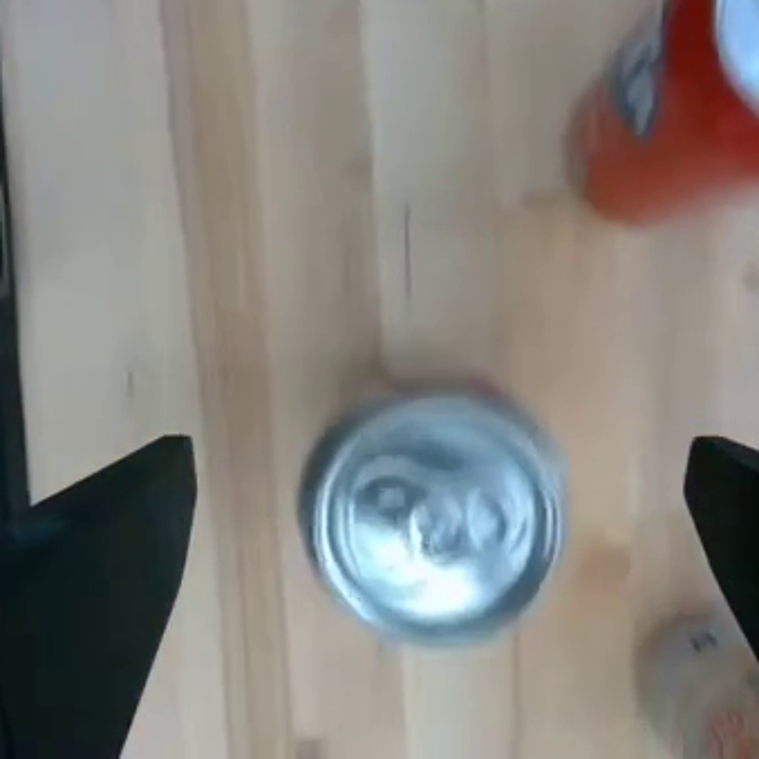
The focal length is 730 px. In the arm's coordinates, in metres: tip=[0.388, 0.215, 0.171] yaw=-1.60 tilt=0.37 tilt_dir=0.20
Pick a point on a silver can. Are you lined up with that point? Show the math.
Silver can: at (430, 511)
Going straight down, the gripper lands at: (463, 435)
Error right in the image ~ -0.008 m
Error up in the image ~ -0.016 m
Image right, in the arm's axes = (cos(yaw), sin(yaw)) = (cos(-1.60), sin(-1.60)) = (-0.029, -1.000)
Image up, in the arm's axes = (-sin(yaw), cos(yaw)) = (1.000, -0.029)
Move = error right * image right + error up * image up = -0.008 * (-0.029, -1.000) + (-0.016) * (1.000, -0.029) = (-0.016, 0.008) m
Goal = tip + move = (0.388, 0.215) + (-0.016, 0.008) = (0.372, 0.223) m
Distance to move = sqrt((-0.016)**2 + 0.008**2) = 0.018 m
Lined up (within 0.02 m)? 0.018 < 0.02, so yes
